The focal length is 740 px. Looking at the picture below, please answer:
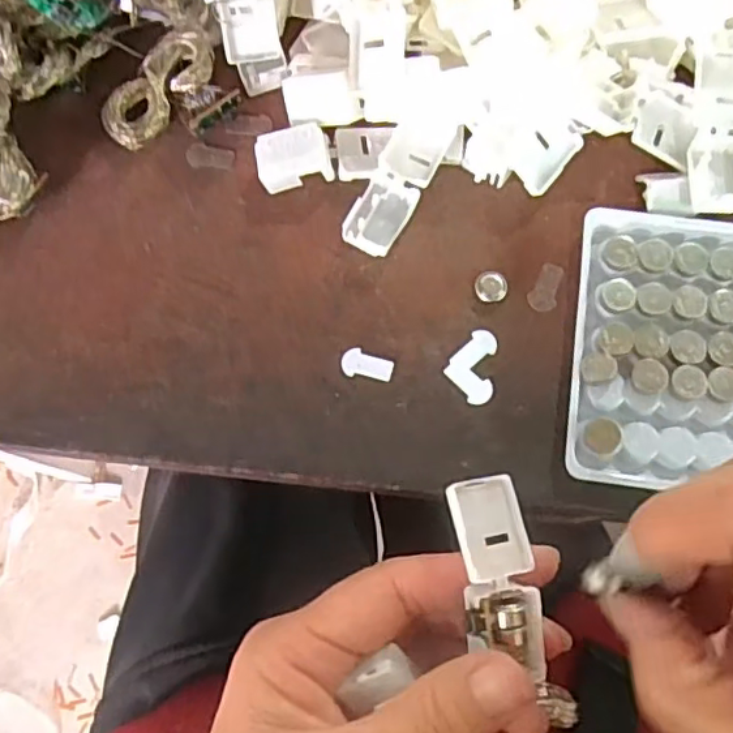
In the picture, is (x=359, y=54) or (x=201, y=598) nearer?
(x=359, y=54)

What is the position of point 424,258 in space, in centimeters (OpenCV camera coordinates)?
(2.1, -3.8, 26.3)

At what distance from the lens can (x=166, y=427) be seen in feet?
0.811

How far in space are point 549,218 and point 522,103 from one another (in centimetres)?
4.0

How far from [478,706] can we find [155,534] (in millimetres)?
251

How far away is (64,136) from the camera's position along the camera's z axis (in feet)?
0.912

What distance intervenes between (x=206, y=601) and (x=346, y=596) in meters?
0.171

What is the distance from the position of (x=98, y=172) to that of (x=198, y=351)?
0.264ft

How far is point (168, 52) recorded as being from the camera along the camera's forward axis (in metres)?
0.269

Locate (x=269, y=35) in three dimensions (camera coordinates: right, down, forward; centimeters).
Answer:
(-3.5, -11.8, 26.5)

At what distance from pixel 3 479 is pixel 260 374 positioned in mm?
836

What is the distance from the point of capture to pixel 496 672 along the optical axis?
0.611 feet

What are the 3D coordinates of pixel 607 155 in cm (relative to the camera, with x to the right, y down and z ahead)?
(8.7, -7.6, 26.8)

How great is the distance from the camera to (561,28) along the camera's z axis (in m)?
0.251

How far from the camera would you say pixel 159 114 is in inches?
10.68

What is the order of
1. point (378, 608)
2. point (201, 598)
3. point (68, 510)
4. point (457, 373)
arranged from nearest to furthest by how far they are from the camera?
point (378, 608)
point (457, 373)
point (201, 598)
point (68, 510)

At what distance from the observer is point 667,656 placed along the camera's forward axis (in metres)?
0.168

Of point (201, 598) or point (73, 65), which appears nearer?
point (73, 65)

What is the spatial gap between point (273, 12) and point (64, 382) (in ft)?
0.488

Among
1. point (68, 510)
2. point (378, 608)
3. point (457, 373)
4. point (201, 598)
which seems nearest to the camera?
point (378, 608)

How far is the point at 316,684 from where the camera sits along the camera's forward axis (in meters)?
0.203

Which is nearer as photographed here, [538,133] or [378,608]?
[378,608]

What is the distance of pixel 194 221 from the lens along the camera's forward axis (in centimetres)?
26.8
